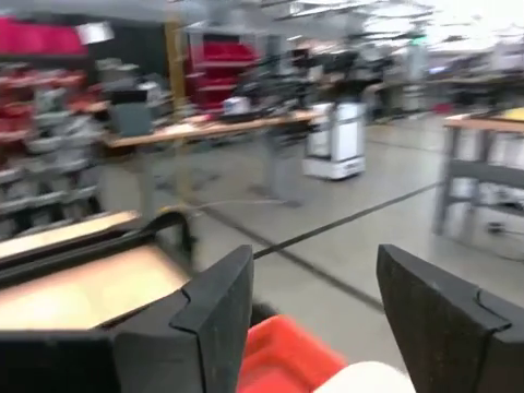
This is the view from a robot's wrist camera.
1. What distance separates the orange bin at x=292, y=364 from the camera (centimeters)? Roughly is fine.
34 centimetres
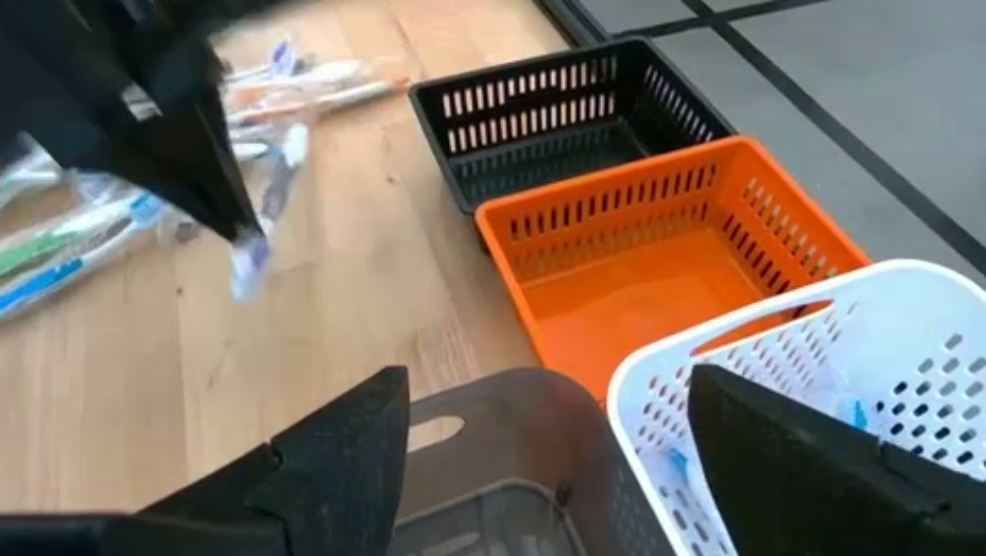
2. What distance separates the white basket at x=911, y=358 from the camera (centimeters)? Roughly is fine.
24 centimetres
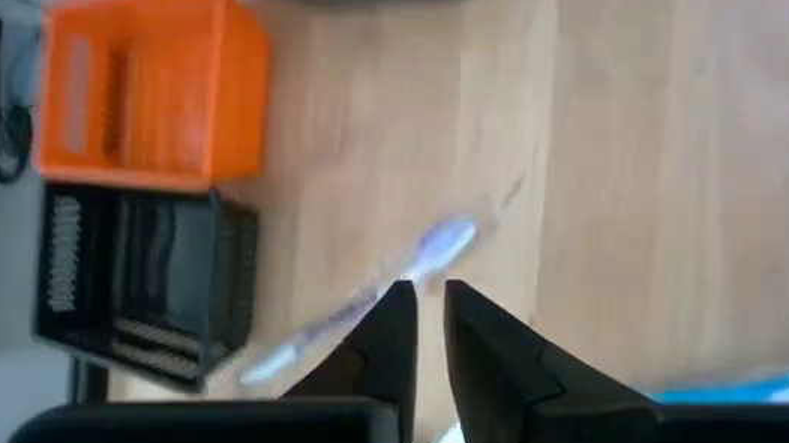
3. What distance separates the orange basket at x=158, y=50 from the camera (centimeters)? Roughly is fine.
34 centimetres
